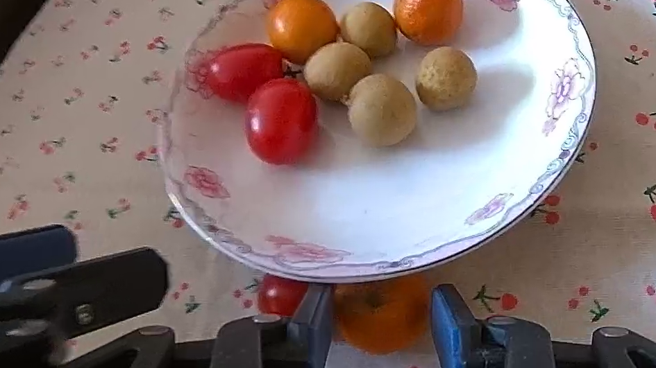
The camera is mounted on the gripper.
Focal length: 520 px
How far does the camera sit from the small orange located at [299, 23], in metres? Close to 0.227 m.
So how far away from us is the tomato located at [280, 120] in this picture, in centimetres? About 20.4 cm from the camera.
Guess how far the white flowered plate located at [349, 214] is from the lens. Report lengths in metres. Somewhere near 0.203 m.
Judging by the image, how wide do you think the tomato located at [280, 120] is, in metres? It's about 0.030 m across.
